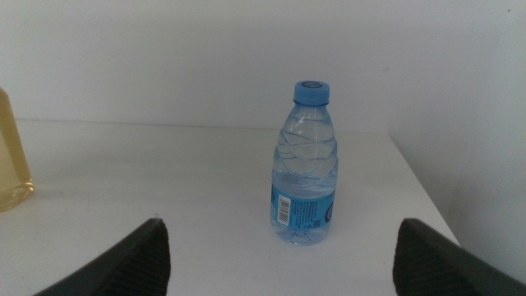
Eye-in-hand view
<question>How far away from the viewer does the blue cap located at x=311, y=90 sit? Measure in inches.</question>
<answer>Approximately 12.8 in.</answer>
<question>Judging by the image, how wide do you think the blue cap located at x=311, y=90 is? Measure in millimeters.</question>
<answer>Approximately 31 mm.</answer>
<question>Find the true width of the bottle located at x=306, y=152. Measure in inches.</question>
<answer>Approximately 2.4 in.</answer>
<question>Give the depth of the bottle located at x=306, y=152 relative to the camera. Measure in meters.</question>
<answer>Approximately 0.345 m.</answer>
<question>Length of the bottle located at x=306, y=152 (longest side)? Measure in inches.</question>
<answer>Approximately 6.4 in.</answer>
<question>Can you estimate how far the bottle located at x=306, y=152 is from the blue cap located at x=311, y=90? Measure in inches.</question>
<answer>Approximately 2.3 in.</answer>
